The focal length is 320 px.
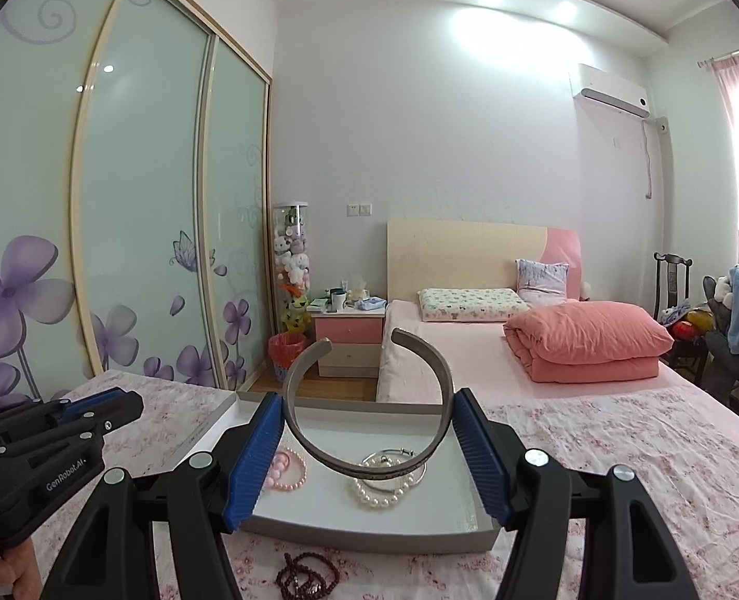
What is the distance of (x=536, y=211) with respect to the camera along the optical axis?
6.953ft

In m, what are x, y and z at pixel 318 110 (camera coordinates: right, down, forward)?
(-0.387, -1.444, 2.108)

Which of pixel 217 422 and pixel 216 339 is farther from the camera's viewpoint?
pixel 216 339

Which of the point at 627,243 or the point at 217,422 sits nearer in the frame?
the point at 217,422

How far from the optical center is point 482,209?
7.094 feet

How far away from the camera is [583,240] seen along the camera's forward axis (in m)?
2.118

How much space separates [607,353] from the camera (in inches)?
37.97

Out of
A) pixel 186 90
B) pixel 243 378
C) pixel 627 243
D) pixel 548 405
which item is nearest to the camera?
pixel 548 405

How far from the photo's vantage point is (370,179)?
2.195 m

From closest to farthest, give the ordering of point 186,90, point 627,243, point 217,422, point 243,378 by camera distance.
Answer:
1. point 217,422
2. point 186,90
3. point 243,378
4. point 627,243

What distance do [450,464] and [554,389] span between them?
937 mm

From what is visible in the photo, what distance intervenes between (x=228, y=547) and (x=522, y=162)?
2577 millimetres

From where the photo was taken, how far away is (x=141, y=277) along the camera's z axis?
106.4 centimetres

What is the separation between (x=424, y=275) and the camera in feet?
7.253

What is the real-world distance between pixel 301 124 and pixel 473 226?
4.866ft

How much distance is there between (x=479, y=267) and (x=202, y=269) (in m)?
1.762

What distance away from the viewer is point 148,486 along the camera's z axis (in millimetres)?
62

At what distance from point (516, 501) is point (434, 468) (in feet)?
0.957

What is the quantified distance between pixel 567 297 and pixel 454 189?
1.146m

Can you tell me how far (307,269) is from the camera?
2.207 metres

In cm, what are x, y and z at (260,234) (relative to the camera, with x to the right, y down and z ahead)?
(-78.3, -47.6, 220.1)

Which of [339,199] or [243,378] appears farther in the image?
[339,199]

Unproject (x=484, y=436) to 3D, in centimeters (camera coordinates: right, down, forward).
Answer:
(3.4, 4.0, 8.5)
